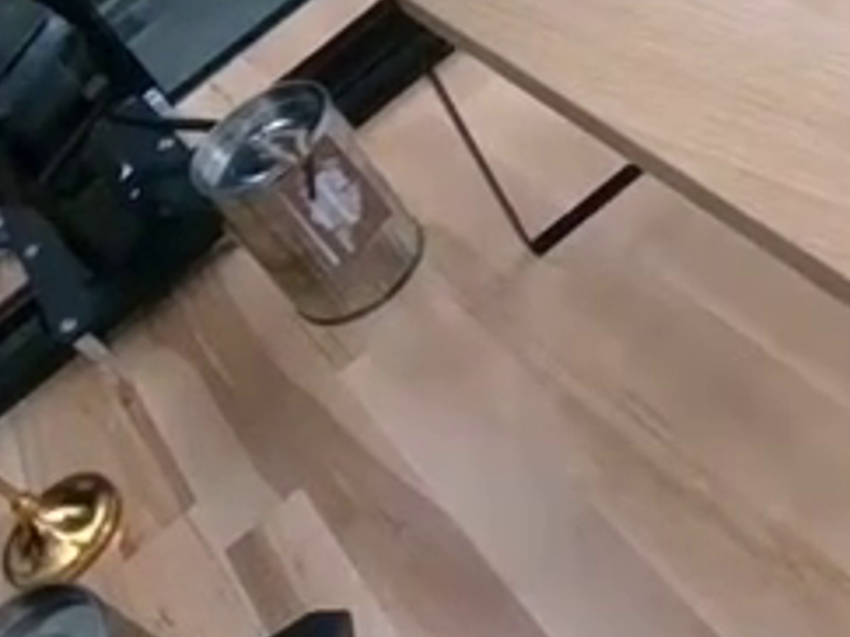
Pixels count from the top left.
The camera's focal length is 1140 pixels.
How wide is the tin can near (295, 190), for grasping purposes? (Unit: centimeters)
6.9 centimeters.
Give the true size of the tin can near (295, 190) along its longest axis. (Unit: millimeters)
111 millimeters.
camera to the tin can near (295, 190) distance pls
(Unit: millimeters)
506 millimeters.
